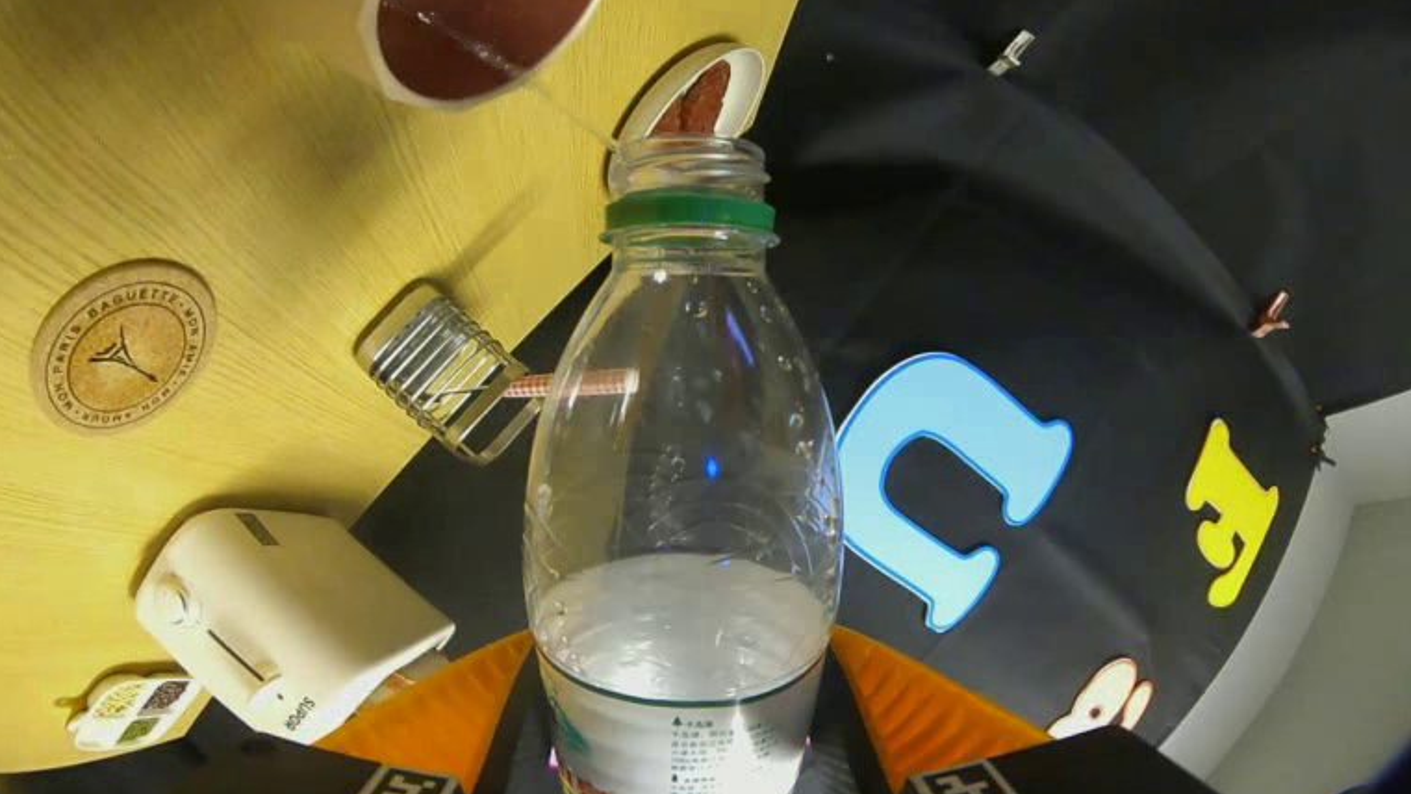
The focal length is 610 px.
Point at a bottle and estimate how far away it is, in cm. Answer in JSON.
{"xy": [683, 522], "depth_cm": 9.5}
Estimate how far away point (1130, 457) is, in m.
0.70
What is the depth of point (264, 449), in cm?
29.2
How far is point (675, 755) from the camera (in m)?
0.09
